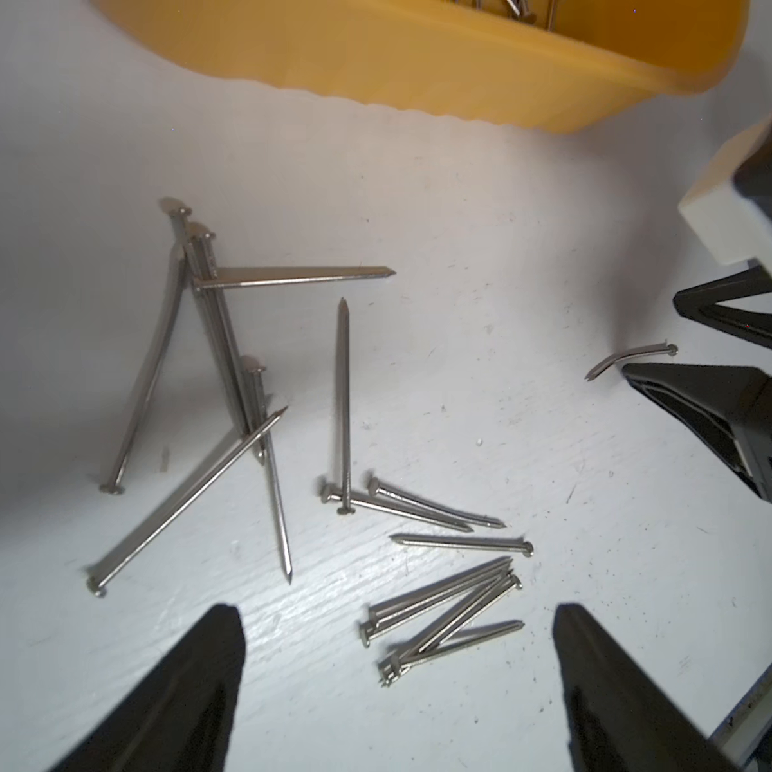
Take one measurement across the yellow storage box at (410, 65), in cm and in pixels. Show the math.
Physical span ≈ 19.2 cm
Edge pixels: (182, 65), (730, 65)
Span in the image = 730 - 182 = 548 px
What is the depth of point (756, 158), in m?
0.109
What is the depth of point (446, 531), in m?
0.190
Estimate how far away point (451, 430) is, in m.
0.188
